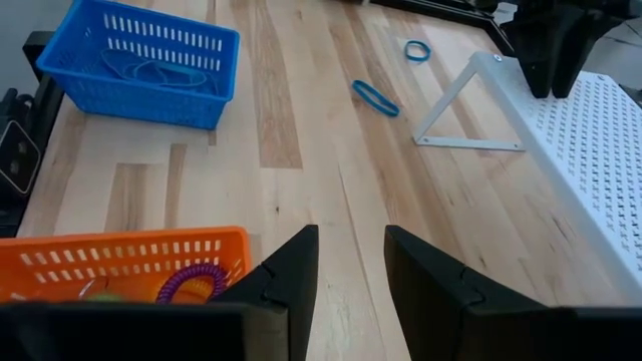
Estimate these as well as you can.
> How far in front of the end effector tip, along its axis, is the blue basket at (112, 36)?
28.2 centimetres
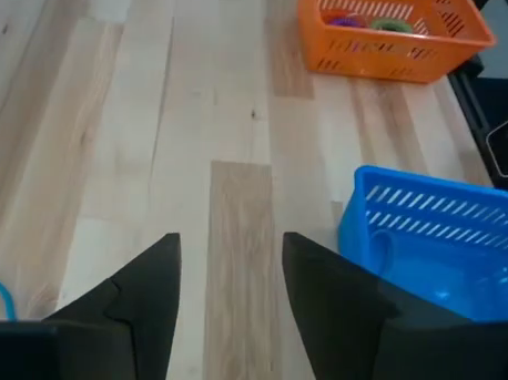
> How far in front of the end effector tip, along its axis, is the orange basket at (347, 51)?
22.7 centimetres
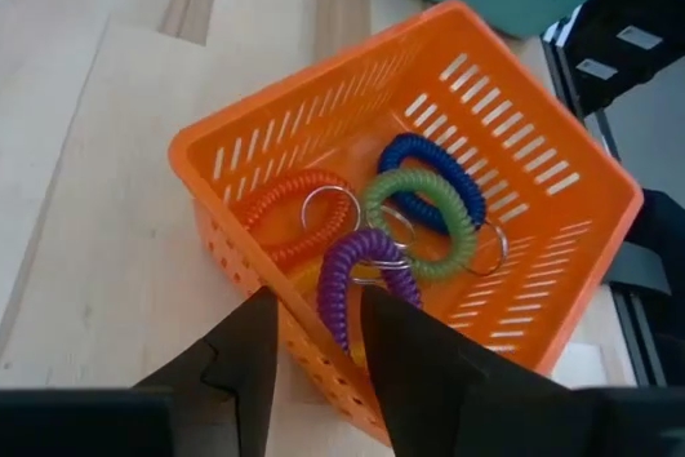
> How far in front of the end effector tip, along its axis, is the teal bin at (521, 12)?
20.2 centimetres
